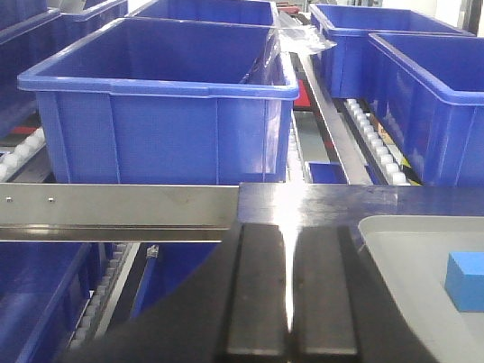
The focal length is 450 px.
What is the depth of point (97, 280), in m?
1.29
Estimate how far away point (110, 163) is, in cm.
60.0
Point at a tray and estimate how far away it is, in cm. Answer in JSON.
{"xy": [406, 254], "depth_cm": 43.4}
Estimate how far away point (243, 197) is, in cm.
56.4
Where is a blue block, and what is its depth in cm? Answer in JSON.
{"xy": [476, 281], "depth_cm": 34.8}
